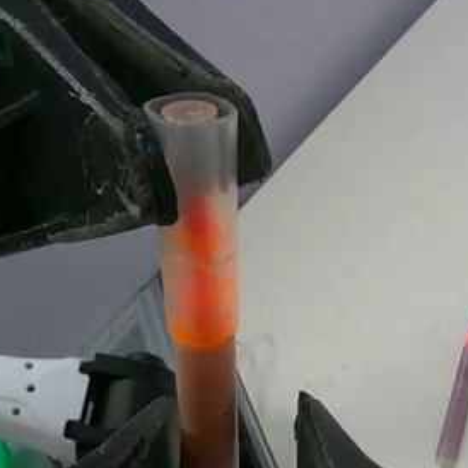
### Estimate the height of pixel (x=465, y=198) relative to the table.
0.0 cm

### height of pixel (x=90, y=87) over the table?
35.2 cm

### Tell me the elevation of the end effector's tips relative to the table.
28.5 cm

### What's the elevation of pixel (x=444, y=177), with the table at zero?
0.0 cm

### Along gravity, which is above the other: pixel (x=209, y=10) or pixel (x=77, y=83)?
pixel (x=77, y=83)

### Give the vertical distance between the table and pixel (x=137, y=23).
34.8 cm

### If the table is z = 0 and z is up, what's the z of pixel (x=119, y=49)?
34.8 cm

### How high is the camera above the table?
38.1 cm

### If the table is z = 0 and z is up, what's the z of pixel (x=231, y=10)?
13.8 cm

